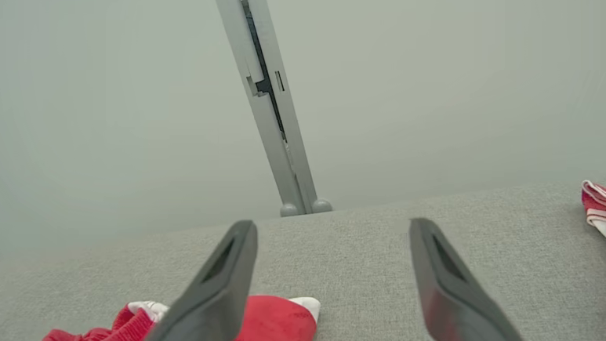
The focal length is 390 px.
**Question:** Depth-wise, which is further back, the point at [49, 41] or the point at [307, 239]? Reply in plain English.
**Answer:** It's the point at [49, 41].

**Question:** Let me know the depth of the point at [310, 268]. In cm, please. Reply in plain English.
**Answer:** It's roughly 36.1 centimetres from the lens.

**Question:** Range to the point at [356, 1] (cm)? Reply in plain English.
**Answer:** The camera is 62.8 centimetres from the point at [356, 1].

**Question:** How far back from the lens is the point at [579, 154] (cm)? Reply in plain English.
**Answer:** Estimated at 65.5 centimetres.

